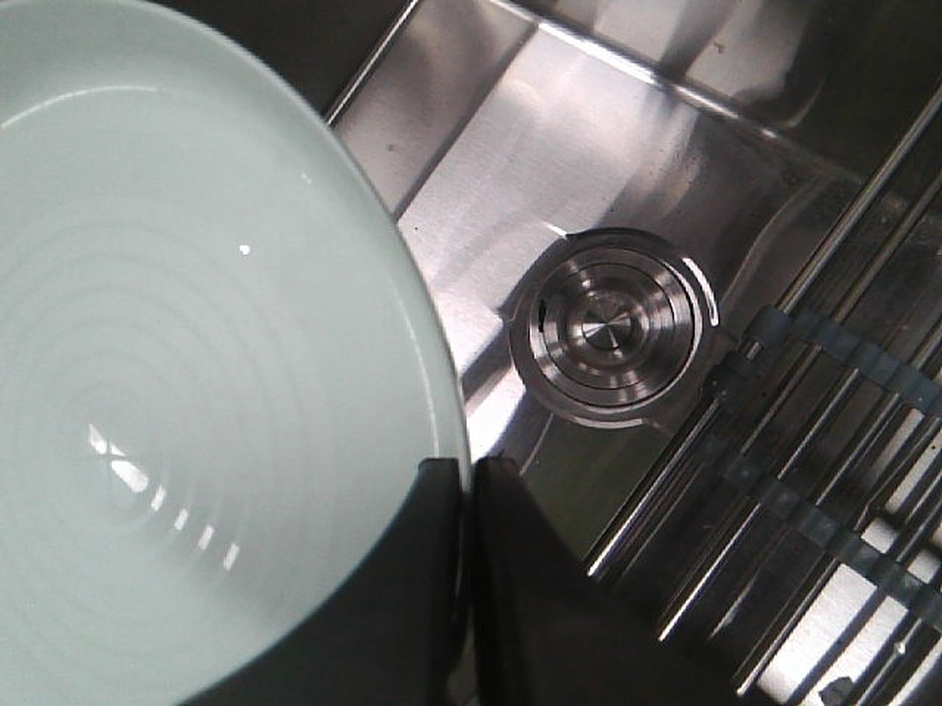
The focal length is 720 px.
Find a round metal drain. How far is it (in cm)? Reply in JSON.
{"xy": [607, 330], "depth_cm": 48.7}
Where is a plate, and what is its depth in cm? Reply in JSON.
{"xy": [230, 389], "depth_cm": 14.6}
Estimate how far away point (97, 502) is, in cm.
15.3
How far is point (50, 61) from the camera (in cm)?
14.3
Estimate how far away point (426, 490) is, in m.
0.101
